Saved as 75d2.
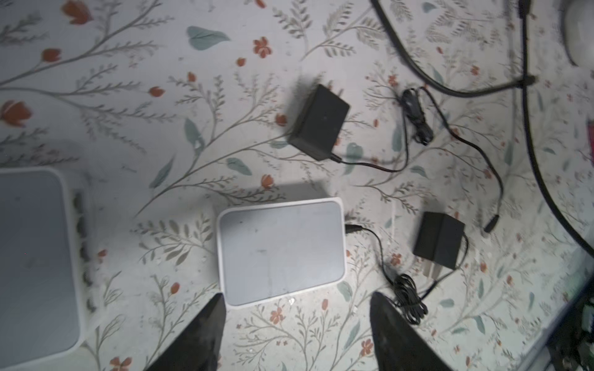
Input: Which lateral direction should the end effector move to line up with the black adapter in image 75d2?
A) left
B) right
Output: B) right
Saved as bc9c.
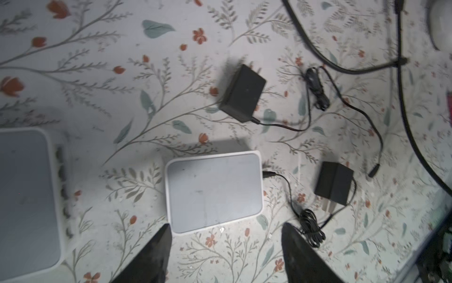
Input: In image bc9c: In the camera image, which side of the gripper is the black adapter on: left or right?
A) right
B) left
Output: A) right
